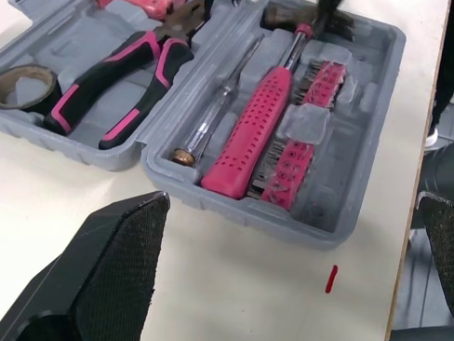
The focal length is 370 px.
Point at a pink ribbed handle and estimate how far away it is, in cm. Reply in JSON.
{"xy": [227, 178], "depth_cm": 19.5}
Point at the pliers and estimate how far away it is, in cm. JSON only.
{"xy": [165, 45], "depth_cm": 25.3}
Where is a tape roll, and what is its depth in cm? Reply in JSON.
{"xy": [2, 87], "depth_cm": 22.7}
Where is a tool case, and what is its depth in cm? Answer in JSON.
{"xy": [72, 34], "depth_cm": 26.7}
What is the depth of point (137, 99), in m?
0.235
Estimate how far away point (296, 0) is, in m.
0.299
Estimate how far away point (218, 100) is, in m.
0.238
